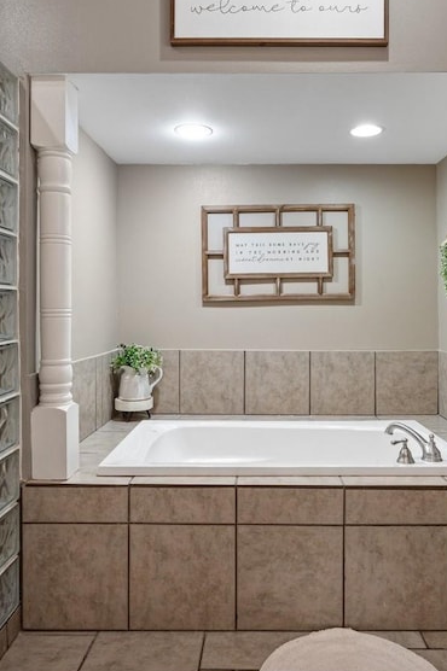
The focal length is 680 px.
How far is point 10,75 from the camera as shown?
7.27 feet

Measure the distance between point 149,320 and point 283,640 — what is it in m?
1.86

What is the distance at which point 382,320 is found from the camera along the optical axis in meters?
3.61

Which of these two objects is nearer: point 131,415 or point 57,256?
point 57,256

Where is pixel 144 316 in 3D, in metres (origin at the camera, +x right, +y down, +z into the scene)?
(-0.42, -0.11, 3.67)

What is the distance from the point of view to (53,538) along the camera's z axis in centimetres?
234

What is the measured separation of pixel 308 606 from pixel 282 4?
202 cm

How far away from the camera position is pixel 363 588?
231 cm

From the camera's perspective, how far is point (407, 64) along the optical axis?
222cm

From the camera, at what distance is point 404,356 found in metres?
3.58

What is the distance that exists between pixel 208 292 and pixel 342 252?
0.75 m

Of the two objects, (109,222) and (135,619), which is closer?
(135,619)

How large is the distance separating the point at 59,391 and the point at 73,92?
1.05 meters

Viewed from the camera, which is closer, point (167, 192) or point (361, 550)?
point (361, 550)

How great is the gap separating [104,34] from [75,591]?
188cm

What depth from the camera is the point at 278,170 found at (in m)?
3.58

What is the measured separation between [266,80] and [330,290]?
5.01ft

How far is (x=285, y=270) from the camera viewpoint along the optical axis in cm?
360

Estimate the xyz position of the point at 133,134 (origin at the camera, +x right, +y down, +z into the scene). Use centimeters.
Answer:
(-40, -90, 299)

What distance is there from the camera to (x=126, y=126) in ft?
9.36

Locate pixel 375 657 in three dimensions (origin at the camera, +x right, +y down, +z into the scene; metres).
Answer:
(0.47, 0.99, 2.14)
